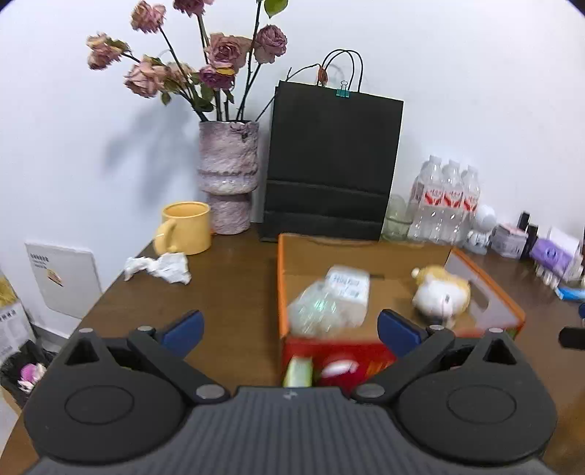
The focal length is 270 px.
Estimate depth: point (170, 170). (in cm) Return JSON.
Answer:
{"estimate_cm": 62}
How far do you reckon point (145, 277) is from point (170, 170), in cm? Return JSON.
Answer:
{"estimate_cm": 33}
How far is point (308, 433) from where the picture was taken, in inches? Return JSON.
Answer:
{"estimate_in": 2}
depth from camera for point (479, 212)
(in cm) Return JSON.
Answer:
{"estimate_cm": 61}
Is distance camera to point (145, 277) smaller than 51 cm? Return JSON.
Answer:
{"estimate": true}
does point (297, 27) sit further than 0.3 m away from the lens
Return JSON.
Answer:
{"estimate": true}
